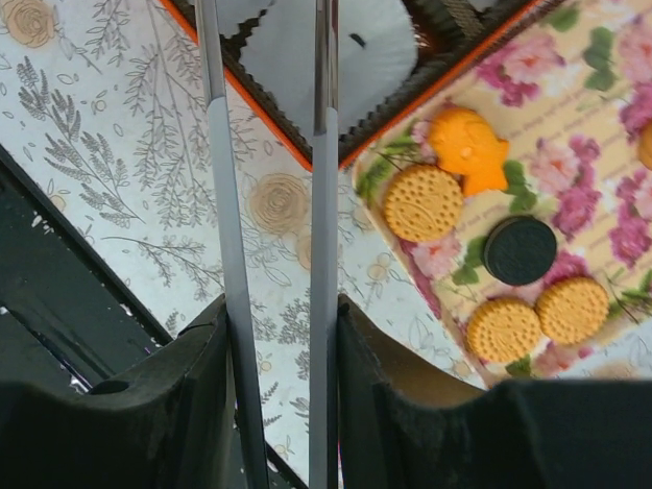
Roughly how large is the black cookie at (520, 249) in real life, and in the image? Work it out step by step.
True size ≈ 4.4 cm
Edges: (504, 281), (536, 219)
Size in pixels = √((536 - 504)² + (281 - 219)²) = 70 px
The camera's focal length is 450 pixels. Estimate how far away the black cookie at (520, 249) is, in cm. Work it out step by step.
Depth = focal length · true size / size in pixels = 450 · 4.4 / 70 = 28.3 cm
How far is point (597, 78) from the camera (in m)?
0.270
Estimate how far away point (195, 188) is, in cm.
28.1
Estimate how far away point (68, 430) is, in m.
0.034
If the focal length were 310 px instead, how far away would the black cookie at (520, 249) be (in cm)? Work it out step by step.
Depth = focal length · true size / size in pixels = 310 · 4.4 / 70 = 19.5 cm
